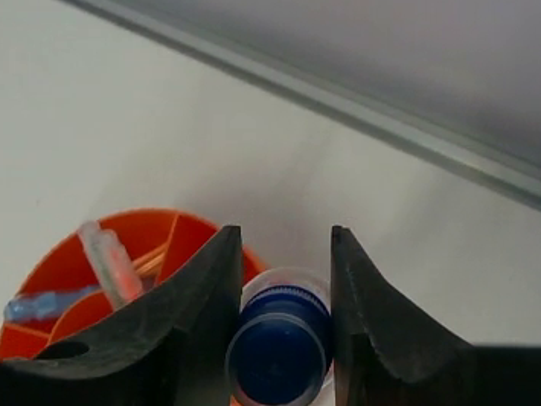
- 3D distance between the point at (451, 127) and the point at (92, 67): 27.2 centimeters
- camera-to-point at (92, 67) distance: 45.9 centimeters
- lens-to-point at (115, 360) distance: 7.2 centimeters
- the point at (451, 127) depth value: 40.6 centimeters
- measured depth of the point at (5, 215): 43.9 centimeters
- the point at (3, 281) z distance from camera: 42.5 centimeters
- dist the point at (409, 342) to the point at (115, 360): 3.7 centimeters
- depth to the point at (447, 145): 39.4 centimeters
